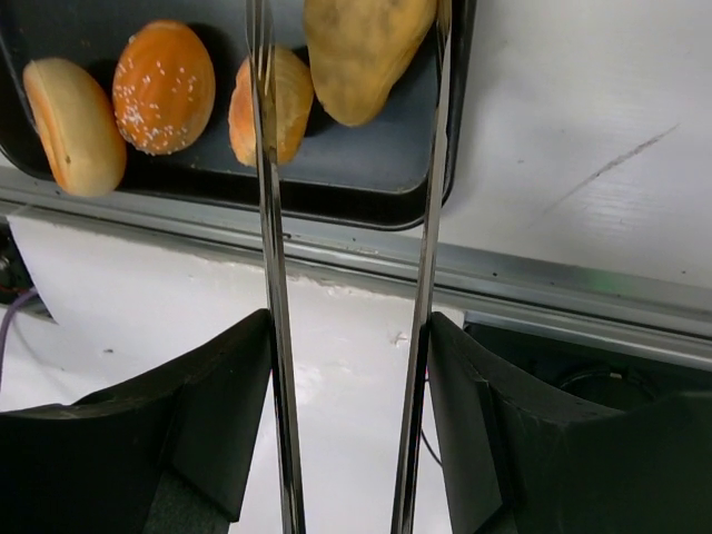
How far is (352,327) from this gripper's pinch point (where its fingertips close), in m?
0.189

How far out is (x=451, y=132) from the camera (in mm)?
230

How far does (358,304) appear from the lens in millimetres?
322

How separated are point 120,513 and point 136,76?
0.798 ft

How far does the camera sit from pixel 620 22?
202 millimetres

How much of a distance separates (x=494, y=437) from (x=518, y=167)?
0.207 metres

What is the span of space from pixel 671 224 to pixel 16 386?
728mm

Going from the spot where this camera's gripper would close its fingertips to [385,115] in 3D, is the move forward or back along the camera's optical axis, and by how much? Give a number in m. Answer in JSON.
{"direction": "forward", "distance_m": 0.106}

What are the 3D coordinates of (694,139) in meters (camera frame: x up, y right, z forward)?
(0.062, 0.165, 0.216)

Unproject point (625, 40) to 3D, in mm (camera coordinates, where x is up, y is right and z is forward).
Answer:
(106, 123, 204)

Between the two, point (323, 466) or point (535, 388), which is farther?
point (323, 466)

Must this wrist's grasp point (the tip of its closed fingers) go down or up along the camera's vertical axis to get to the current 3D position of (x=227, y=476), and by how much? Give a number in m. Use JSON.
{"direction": "down", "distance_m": 0.030}

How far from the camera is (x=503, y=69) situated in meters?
0.225

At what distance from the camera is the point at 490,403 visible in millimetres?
74

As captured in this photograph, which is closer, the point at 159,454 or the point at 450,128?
the point at 159,454

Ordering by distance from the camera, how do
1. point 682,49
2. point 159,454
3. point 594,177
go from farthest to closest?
point 594,177 → point 682,49 → point 159,454

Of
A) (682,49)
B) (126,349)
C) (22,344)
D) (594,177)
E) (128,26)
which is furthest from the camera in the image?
(22,344)

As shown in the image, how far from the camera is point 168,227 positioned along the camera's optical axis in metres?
0.353

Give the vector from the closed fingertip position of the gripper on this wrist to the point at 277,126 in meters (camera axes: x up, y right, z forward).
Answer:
(0.087, -0.038, 0.065)

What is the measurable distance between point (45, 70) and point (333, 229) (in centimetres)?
19.0

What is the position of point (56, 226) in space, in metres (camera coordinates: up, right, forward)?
(0.032, -0.269, 0.374)

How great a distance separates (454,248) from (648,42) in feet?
0.479

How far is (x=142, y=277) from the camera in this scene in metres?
0.375

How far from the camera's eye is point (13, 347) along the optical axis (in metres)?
0.513

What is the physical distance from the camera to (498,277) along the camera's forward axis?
286 millimetres

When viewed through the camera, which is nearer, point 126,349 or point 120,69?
point 120,69

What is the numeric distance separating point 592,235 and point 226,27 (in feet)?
0.811
